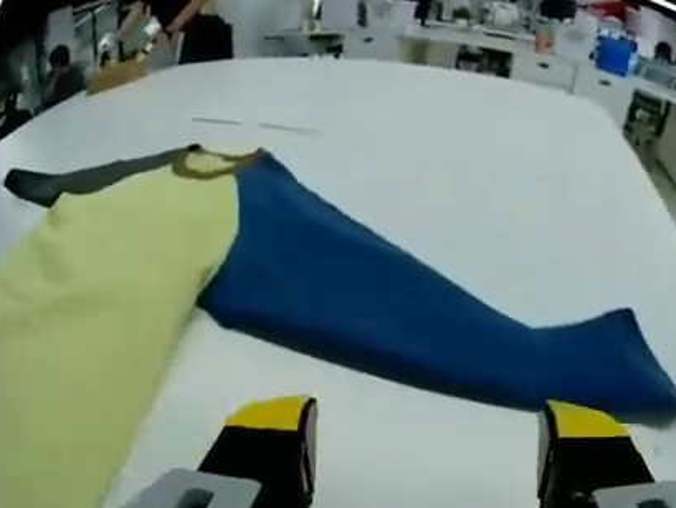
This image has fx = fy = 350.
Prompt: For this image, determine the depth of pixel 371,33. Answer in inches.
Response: ~80.3 inches

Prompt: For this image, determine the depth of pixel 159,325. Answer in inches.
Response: ~8.2 inches

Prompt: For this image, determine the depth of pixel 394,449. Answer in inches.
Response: ~5.7 inches

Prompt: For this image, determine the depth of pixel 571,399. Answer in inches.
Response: ~5.7 inches

